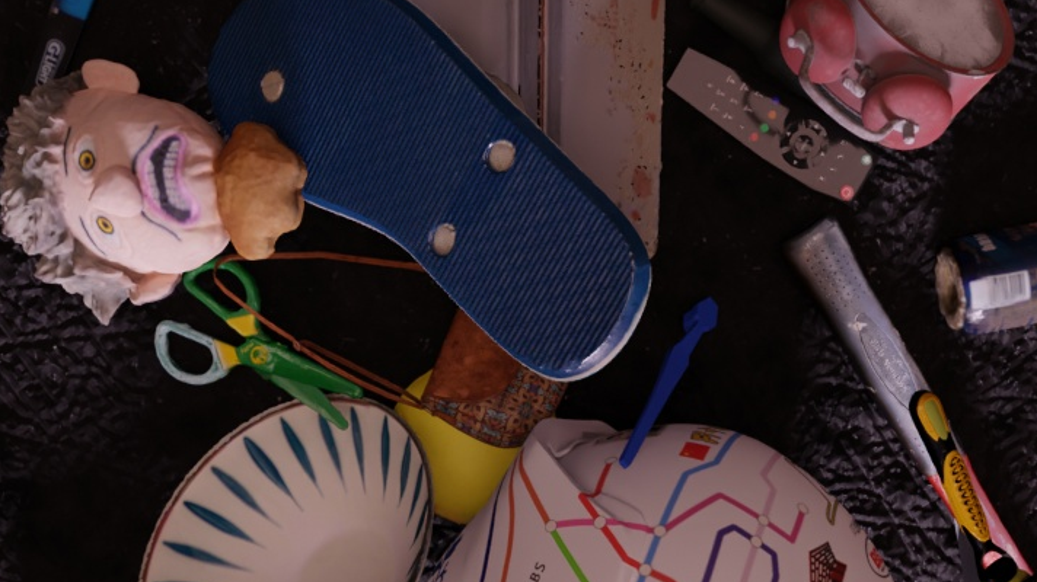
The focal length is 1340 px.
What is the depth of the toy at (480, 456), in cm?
74.2
